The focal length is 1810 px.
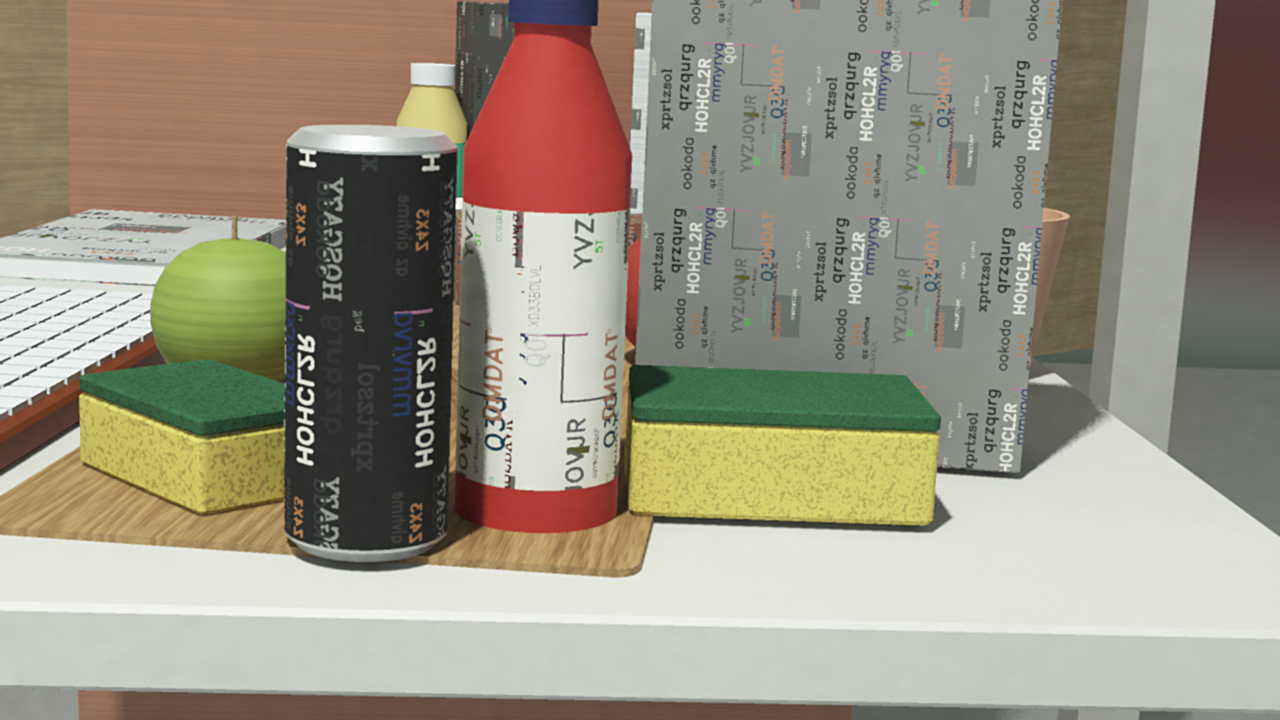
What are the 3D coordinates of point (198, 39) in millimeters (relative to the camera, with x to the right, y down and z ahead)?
(-335, -243, 1375)

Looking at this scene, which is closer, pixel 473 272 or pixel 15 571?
pixel 15 571

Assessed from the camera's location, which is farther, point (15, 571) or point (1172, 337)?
point (1172, 337)

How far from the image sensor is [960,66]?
0.69 metres

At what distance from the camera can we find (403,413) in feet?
1.85

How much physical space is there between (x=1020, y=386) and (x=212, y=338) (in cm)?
33.5

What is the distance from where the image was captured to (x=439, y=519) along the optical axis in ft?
1.92

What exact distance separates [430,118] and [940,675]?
29.57 inches

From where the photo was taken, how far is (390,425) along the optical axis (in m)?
0.56

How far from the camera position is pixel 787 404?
2.101 ft

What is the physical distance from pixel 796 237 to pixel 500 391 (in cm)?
16.4

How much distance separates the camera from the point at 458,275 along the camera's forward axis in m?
1.04

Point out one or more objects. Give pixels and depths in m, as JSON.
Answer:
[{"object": "sponge", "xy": [187, 433], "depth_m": 0.614}, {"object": "can", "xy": [368, 339], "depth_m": 0.555}]

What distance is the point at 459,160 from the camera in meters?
1.23

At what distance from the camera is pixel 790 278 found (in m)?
0.72

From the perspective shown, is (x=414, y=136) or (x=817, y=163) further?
(x=817, y=163)

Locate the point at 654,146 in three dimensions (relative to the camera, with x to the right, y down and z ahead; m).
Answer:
(0.006, -0.084, 0.713)

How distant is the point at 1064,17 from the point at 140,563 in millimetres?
5256
